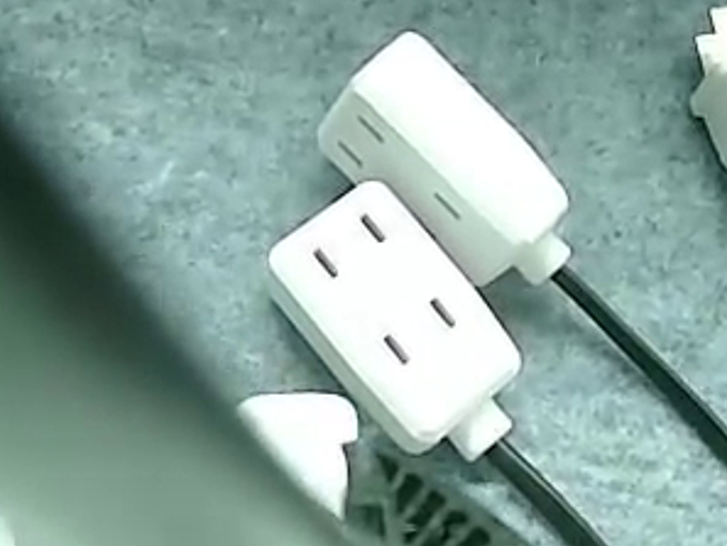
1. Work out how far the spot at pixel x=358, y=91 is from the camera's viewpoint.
21.9 cm
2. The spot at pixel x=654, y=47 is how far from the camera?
26.6 cm
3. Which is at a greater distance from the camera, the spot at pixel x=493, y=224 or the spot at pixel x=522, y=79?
The spot at pixel x=522, y=79
